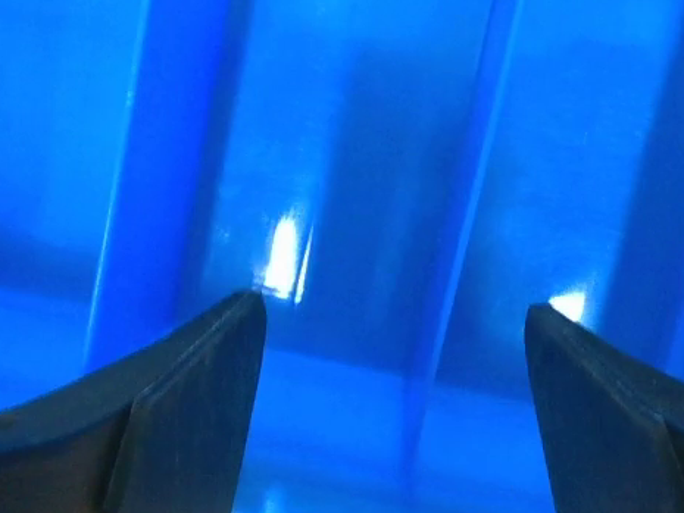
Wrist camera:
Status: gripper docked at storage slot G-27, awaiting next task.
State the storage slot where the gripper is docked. G-27
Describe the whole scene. Two dark gripper fingers reach in from the bottom corners over a shiny blue plastic surface. Raised ridges divide the surface into sections, and bright light reflects off it in places. No loose objects can be seen in the sections.
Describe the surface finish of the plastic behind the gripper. Smooth and glossy
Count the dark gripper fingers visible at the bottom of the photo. There are two gripper fingers.
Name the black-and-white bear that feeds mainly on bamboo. Giant panda
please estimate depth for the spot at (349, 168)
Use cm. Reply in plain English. The estimated depth of the spot at (349, 168) from the camera is 20.2 cm.
